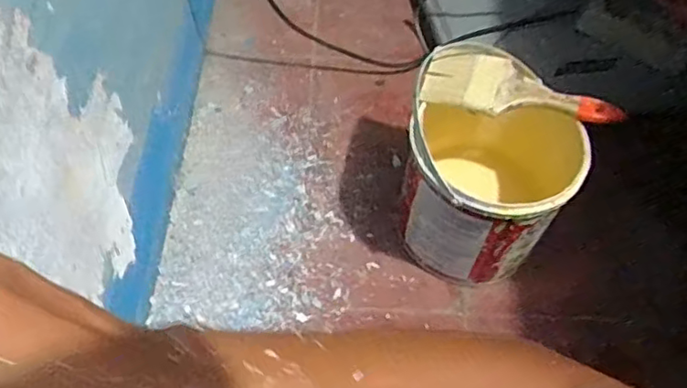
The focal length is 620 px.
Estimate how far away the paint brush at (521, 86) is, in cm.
68.5
